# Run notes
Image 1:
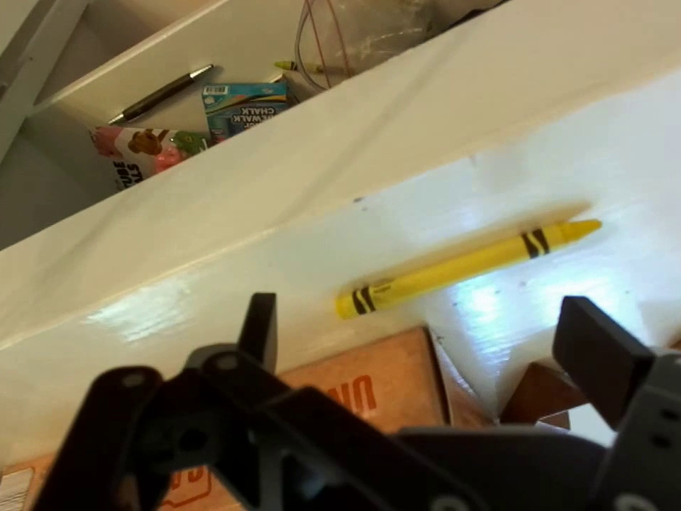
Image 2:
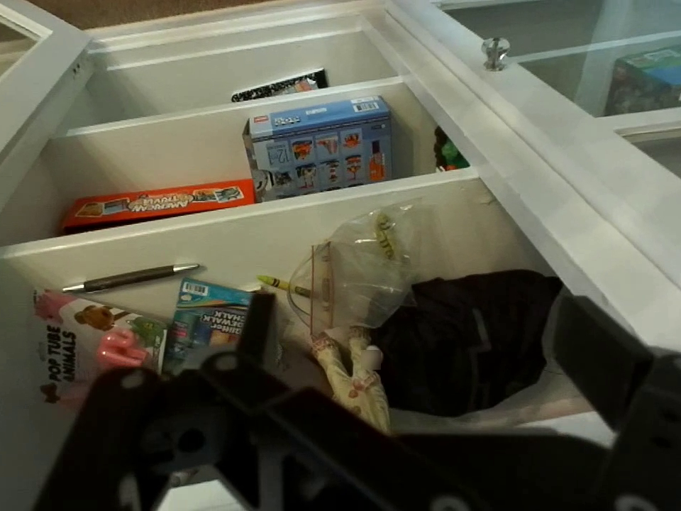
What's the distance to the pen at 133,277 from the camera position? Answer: 0.511 m
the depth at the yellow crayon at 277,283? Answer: 0.550 m
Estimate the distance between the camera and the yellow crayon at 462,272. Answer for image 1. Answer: 0.179 m
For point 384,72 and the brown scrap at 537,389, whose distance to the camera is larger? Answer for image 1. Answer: The brown scrap at 537,389
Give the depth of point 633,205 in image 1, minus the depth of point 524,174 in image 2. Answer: -0.291 m
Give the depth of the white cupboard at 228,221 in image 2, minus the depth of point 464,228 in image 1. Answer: 0.331 m
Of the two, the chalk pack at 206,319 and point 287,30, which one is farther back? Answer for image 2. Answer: Point 287,30
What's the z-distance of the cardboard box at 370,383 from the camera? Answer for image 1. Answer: 0.203 m
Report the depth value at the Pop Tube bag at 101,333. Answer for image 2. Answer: 0.531 m
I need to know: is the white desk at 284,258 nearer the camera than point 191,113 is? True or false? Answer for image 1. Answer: True
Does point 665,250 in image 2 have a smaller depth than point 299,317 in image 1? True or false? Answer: False
